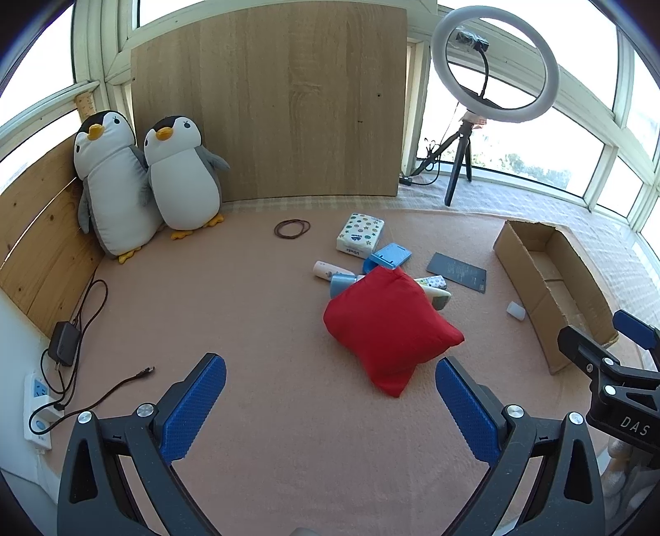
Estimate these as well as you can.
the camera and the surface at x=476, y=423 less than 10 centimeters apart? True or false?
true
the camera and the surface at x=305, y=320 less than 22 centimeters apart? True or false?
false
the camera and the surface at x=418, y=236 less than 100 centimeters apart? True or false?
true
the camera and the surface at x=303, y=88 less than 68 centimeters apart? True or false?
true
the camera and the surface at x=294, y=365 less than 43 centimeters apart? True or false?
true
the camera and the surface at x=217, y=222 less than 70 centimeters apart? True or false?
true
